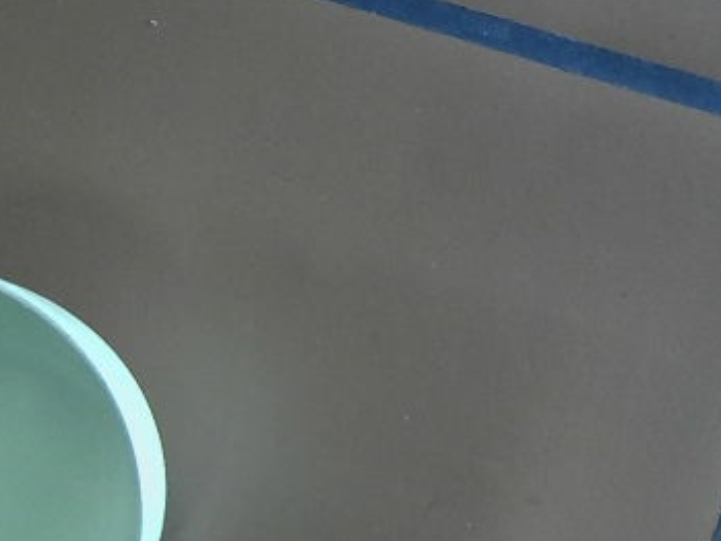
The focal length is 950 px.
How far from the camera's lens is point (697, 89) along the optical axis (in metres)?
0.288

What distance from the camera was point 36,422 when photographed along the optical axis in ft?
1.060

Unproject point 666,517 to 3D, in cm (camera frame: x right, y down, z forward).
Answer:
(9.6, 7.8, 28.9)

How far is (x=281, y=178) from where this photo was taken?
31.6 centimetres

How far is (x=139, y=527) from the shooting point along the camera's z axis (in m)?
0.273

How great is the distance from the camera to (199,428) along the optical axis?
32.1 cm

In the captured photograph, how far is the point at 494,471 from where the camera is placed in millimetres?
300

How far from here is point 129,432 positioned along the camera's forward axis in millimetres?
274

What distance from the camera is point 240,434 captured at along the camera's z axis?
31.8 centimetres

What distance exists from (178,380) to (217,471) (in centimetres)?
3.3

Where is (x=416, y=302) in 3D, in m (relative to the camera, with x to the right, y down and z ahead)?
(0.018, 0.010, 0.306)

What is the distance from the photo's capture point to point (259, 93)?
1.041 ft

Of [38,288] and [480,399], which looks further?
[38,288]

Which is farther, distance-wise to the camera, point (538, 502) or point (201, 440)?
point (201, 440)

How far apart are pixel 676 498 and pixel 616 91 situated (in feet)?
0.423

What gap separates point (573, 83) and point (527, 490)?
129 millimetres

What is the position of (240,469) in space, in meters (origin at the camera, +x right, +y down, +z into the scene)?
(-0.039, 0.066, 0.318)

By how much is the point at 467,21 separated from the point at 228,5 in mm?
78

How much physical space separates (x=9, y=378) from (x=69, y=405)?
0.022m

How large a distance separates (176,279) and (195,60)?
7.1cm
